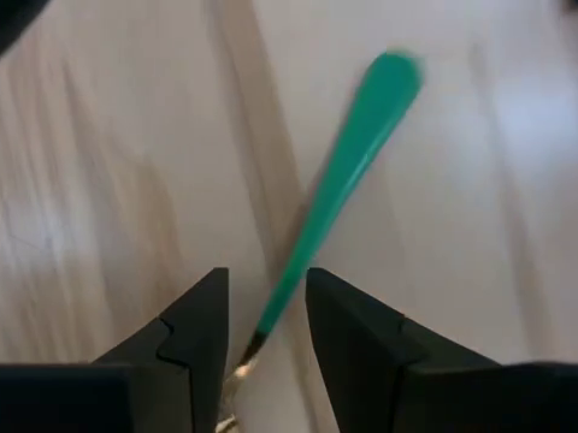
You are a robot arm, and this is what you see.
For a straight-on approach to the green handle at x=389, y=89, what lateral and vertical repositioning does the gripper need first, in mm? Leave out the unit. Count right and up as positive.
39, 52
Given the gripper's current pointing direction, how far ahead of the fingertips is the green handle, in mm? Leave out the unit.
34
